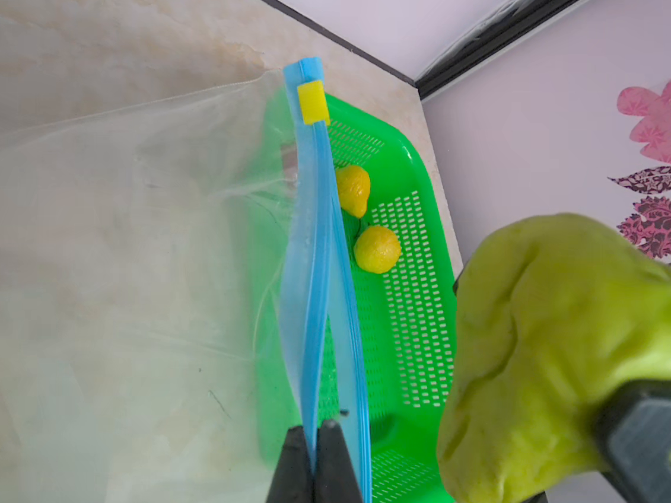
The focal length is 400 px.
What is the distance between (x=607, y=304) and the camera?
92mm

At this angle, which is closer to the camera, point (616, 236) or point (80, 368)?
point (616, 236)

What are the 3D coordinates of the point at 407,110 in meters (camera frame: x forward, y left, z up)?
(0.757, -0.136, 0.254)

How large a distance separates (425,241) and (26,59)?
0.443 metres

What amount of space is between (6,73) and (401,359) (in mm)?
478

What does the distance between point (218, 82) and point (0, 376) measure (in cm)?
32.8

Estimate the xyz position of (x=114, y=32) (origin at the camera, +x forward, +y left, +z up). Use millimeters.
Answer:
(356, 213, 197)

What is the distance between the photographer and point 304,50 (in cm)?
56.9

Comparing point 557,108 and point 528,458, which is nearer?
point 528,458

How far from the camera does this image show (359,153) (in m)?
0.504

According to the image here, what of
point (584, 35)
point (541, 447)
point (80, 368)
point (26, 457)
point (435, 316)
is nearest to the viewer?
point (541, 447)

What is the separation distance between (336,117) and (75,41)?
10.08 inches

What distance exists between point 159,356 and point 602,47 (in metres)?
0.776

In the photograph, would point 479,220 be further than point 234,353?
Yes

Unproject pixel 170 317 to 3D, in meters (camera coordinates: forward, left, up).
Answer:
(0.332, 0.141, -0.051)

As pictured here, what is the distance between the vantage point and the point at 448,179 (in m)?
0.832

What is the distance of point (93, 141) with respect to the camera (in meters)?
0.318

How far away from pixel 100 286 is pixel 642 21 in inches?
32.06

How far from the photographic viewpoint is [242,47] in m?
0.478

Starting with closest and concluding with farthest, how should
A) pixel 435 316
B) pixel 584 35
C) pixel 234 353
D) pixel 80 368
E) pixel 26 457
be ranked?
pixel 26 457 < pixel 80 368 < pixel 234 353 < pixel 435 316 < pixel 584 35

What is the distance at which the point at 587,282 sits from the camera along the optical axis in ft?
0.311

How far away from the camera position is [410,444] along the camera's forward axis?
1.524ft

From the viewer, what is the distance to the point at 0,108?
274mm
